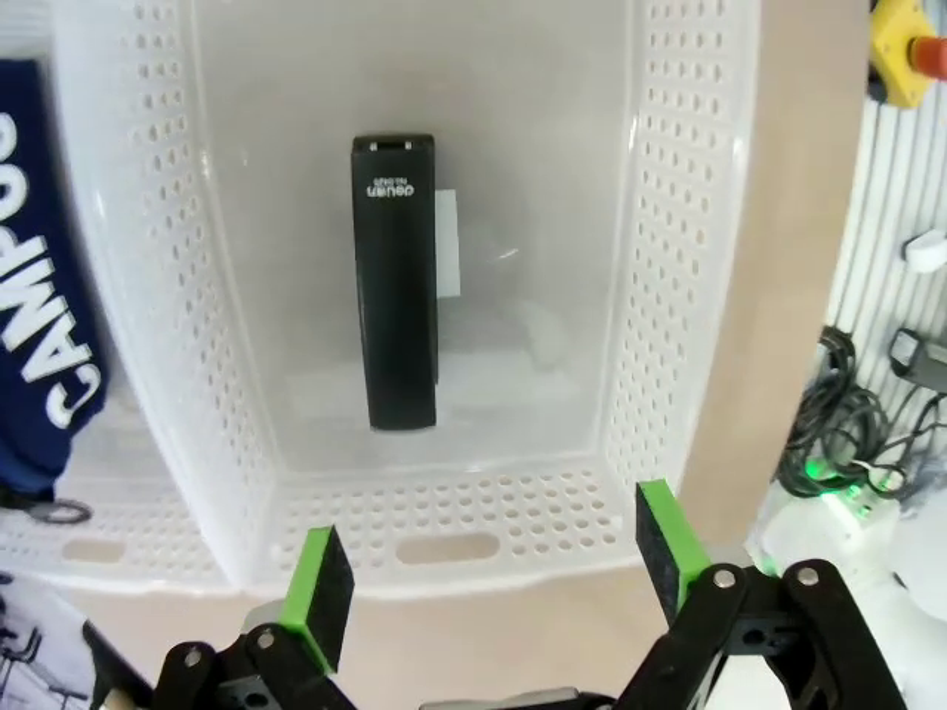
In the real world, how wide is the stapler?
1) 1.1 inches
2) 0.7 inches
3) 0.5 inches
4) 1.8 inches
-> 1)
